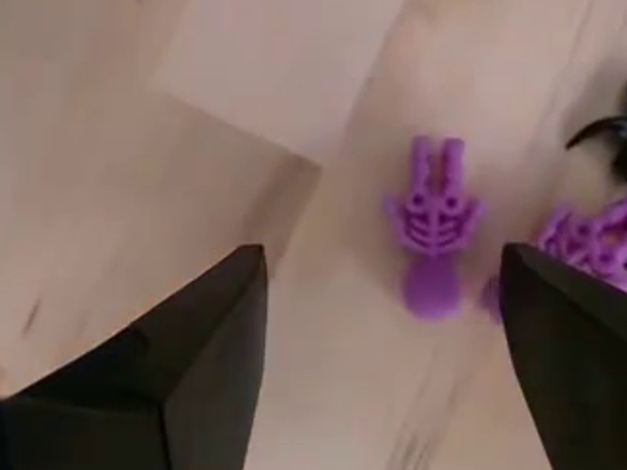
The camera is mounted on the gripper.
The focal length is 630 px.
Input: what's the side-to-side gap from the fingers to the purple skeleton at column 434, row 225
(Unit: millimeters) Just the number. Count right as positive.
Output: +9
Input: Approach-axis distance from fingertips to the purple skeleton at column 434, row 225, please. (Unit: millimeters) Just the number.
Output: 15
